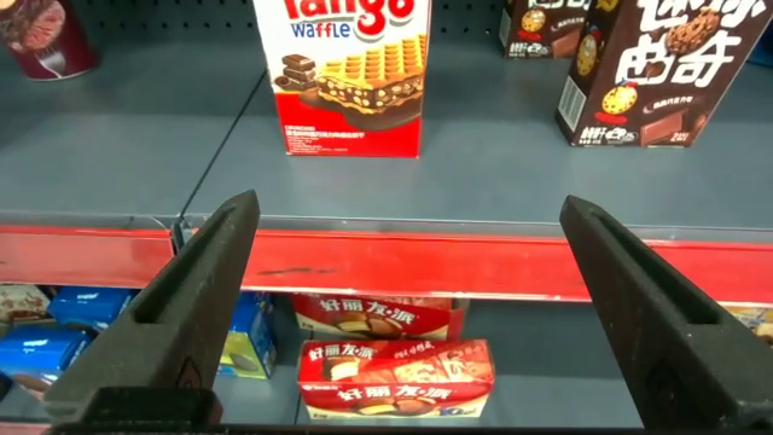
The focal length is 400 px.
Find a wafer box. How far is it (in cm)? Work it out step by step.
Pixel: (344, 46)
Opposite edges: (268, 78), (423, 78)
Span in pixels = 423 - 268 = 155 px
True span ~ 10.0 cm
Distance from the camera = focal length * true span / span in pixels = 400 * 10.0 / 155 = 25.8 cm
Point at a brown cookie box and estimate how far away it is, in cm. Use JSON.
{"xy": [661, 52], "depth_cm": 24.9}
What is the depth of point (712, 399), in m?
0.066
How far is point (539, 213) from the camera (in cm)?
25.0
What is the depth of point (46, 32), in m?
0.361
